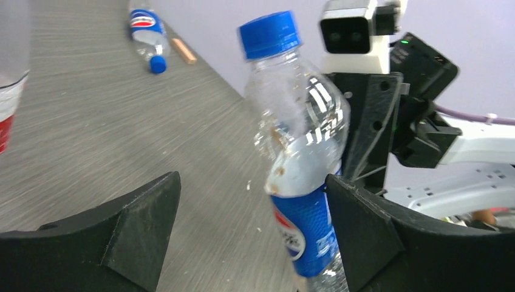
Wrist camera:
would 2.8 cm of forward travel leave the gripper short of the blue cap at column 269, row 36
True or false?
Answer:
True
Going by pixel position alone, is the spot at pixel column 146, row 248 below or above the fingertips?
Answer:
Below
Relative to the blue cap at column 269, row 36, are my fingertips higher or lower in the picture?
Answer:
Lower
